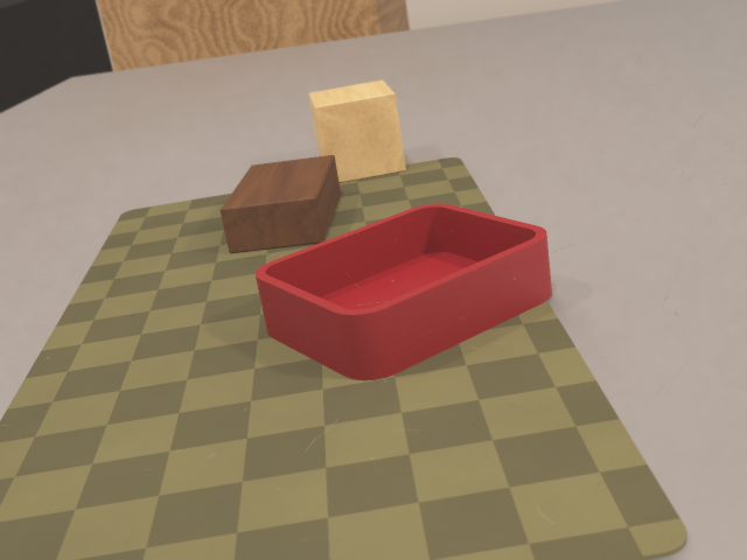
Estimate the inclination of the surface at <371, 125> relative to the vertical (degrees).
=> 0
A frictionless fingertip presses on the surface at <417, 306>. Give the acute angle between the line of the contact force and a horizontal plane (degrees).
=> 0
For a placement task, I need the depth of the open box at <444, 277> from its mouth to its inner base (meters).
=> 0.023
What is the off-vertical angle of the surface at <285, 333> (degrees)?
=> 0
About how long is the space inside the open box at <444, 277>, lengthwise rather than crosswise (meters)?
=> 0.097
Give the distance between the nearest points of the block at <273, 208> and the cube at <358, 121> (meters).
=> 0.026
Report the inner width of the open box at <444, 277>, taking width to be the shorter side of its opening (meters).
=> 0.076
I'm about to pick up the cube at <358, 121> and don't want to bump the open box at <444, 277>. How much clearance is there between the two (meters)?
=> 0.163
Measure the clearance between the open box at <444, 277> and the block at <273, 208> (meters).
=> 0.067
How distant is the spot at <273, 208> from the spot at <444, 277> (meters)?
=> 0.163
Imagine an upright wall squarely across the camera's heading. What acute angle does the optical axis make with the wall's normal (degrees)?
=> 22
